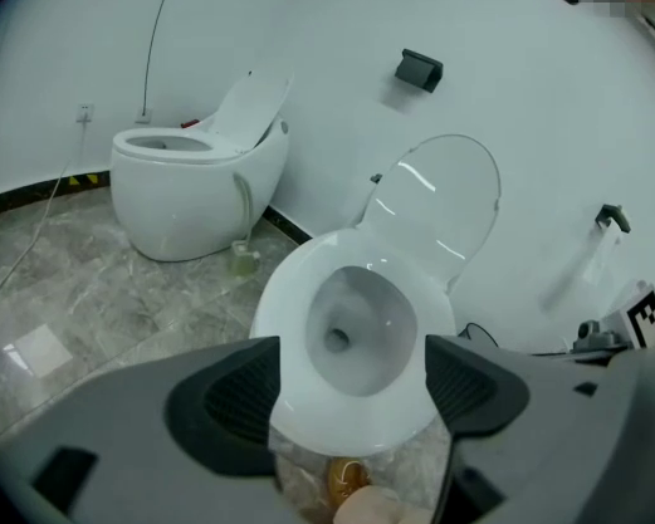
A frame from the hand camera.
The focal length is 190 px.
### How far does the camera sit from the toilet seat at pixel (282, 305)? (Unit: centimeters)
24.6 centimeters.

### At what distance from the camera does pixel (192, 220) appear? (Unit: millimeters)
566 millimeters.

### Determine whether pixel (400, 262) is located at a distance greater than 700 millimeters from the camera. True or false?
False.

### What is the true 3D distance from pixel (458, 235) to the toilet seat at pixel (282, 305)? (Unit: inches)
18.7 inches.

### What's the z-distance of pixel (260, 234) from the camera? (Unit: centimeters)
104.1 centimeters.

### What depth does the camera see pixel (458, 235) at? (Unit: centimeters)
44.2 centimeters.

